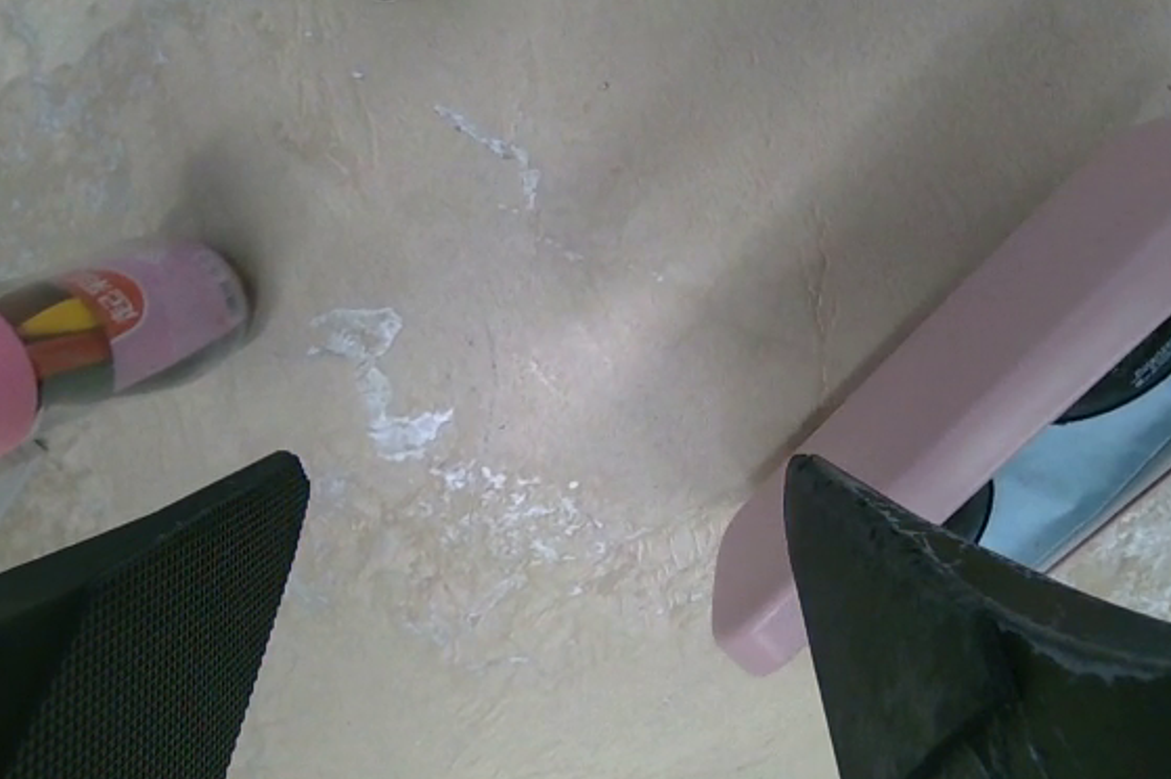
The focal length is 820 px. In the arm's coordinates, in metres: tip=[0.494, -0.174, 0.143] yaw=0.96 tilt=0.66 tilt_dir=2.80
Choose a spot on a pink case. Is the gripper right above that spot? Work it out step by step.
Pink case: pixel (1149, 223)
Where the gripper would land: (634, 341)
Gap right in the picture ≈ 0.109 m
Gap up in the picture ≈ 0.045 m
Picture right, in the arm's axes = (cos(yaw), sin(yaw)) = (cos(0.96), sin(0.96)) = (0.574, 0.819)
Picture up, in the arm's axes = (-sin(yaw), cos(yaw)) = (-0.819, 0.574)
Move = gap right × picture right + gap up × picture up = 0.109 × (0.574, 0.819) + 0.045 × (-0.819, 0.574) = (0.026, 0.115) m
Target = tip + move = (0.494, -0.174) + (0.026, 0.115) = (0.520, -0.059) m
Distance to move = √(0.026² + 0.115²) = 0.118 m
Lined up (within 0.02 m)? 0.118 ≥ 0.02, so no
